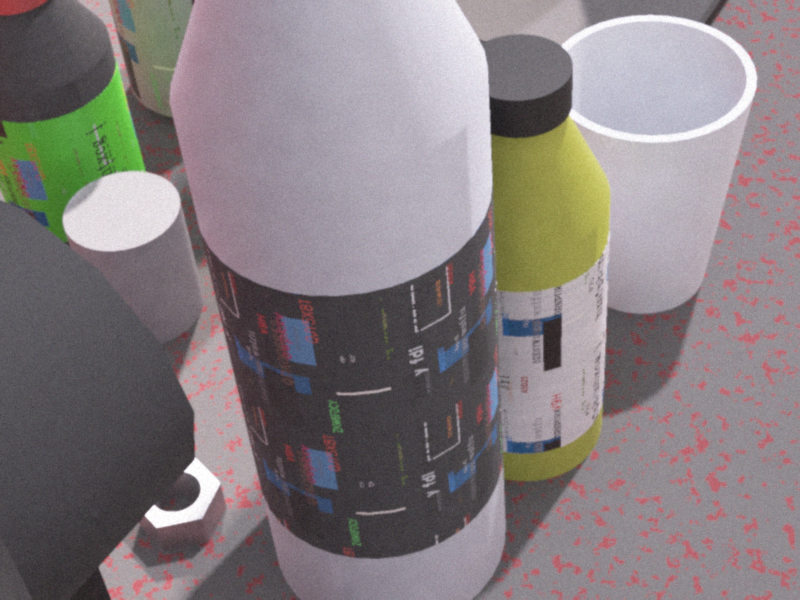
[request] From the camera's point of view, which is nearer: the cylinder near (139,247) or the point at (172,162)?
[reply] The cylinder near (139,247)
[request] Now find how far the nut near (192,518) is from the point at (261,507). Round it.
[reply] About 1 inch
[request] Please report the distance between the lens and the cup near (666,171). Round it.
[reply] About 19 inches
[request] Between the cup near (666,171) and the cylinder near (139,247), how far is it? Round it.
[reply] About 7 inches
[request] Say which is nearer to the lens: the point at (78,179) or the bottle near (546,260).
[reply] The bottle near (546,260)
